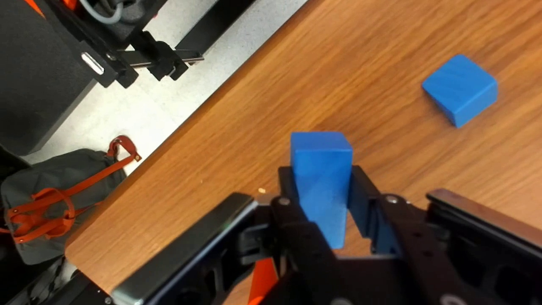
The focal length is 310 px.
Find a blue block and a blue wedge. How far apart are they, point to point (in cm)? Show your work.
Blue block: pixel (322, 187), depth: about 16.2 cm
Blue wedge: pixel (459, 87), depth: about 19.1 cm
Difference across the image: about 10.6 cm
Depth difference = 19.1 - 16.2 = 2.9 cm
Distance = sqrt(difference across the image^2 + depth difference^2) = sqrt(10.6^2 + 2.9^2) = 11.0 cm
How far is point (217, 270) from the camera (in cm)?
9.9
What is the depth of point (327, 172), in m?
0.16
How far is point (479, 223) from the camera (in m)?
0.11
